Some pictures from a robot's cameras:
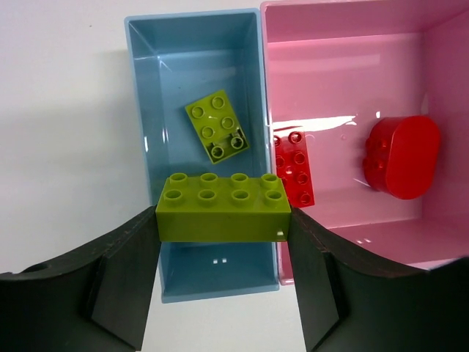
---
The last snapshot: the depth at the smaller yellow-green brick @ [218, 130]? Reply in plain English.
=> It's 8.4 in away.
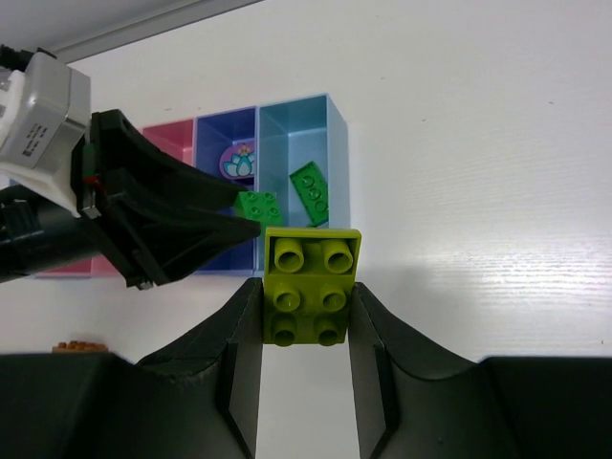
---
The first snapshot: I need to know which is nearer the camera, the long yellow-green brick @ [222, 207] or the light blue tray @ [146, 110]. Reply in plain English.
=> The long yellow-green brick is the nearer one.
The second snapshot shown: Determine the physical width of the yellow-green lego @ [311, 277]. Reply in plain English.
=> Somewhere near 1.2 in.
